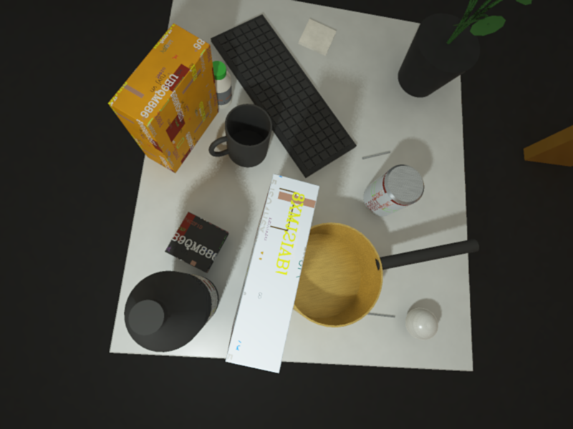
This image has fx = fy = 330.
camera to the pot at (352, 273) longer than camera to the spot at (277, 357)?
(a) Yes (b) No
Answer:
a
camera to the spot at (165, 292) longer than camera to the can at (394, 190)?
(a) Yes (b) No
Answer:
b
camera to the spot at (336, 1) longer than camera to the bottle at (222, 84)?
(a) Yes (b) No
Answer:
a
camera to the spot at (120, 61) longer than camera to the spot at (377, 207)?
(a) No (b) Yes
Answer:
b
